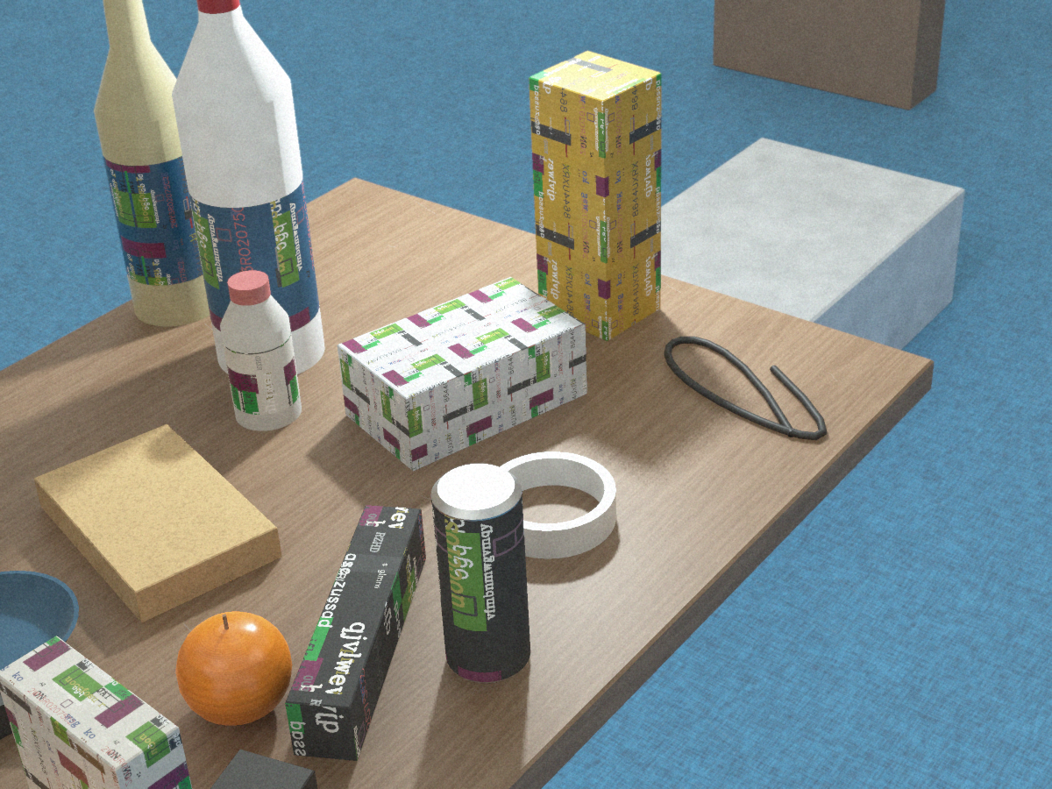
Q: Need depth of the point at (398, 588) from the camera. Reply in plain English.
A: Roughly 40.0 in.
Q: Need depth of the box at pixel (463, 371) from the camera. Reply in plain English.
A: Roughly 46.0 in.
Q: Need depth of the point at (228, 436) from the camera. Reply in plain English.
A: Roughly 48.3 in.
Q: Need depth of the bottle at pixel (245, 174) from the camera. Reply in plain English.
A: Roughly 46.9 in.
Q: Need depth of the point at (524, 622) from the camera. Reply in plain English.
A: Roughly 38.4 in.
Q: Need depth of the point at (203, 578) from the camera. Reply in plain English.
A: Roughly 41.9 in.
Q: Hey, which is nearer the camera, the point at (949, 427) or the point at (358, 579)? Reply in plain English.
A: The point at (358, 579) is closest.
